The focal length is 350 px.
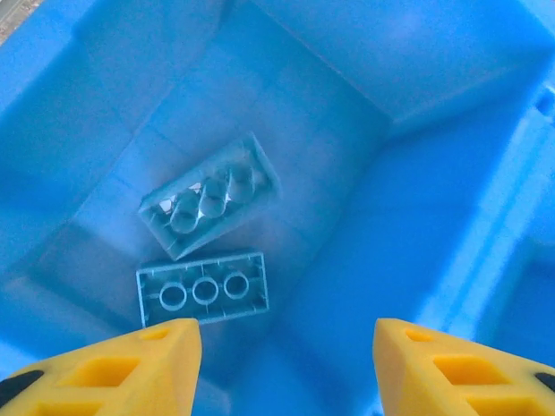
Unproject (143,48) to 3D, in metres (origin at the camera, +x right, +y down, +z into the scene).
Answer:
(-0.051, -0.061, 0.134)

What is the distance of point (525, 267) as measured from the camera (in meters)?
0.264

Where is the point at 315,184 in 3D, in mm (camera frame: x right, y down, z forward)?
(24, -15, 222)

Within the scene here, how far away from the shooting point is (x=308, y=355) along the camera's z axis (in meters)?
0.156

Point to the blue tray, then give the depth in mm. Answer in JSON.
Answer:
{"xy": [421, 80], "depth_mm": 189}

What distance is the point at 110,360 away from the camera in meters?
0.071

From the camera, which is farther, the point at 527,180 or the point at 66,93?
the point at 527,180

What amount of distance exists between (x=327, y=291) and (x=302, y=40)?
0.152m

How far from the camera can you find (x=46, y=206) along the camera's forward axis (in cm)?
14.4

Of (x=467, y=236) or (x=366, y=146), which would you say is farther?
(x=366, y=146)

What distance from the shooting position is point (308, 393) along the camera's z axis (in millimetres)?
139

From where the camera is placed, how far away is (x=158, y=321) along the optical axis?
0.599 ft

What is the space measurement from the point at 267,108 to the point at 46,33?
5.39 inches

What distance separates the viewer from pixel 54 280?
183 millimetres

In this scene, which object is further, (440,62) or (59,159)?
(440,62)

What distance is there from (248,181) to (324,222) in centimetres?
5.8

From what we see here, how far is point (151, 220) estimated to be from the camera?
18.1cm

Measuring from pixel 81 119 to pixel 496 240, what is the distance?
154mm
